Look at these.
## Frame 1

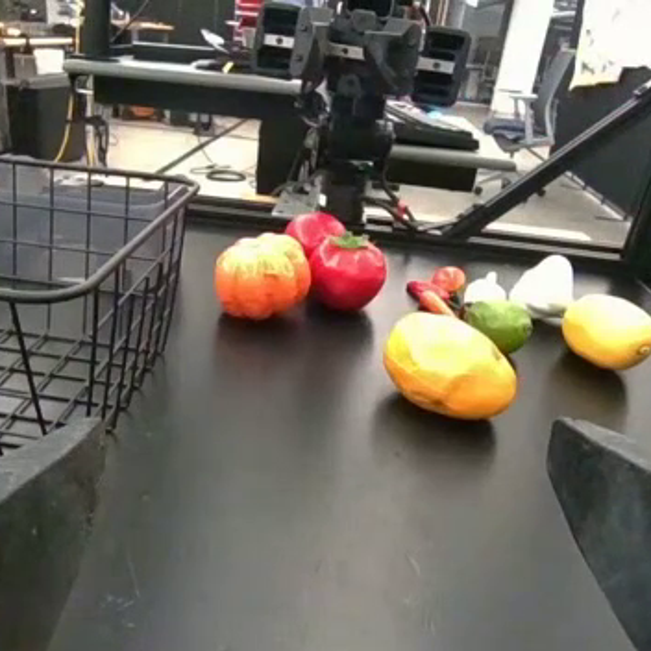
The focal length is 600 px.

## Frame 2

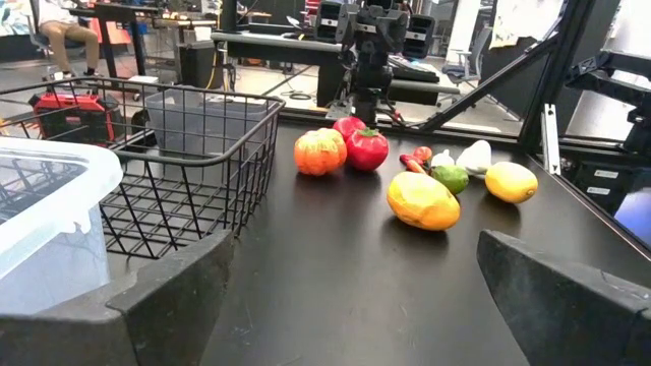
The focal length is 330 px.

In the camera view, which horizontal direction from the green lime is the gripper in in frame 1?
left
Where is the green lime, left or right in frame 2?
right
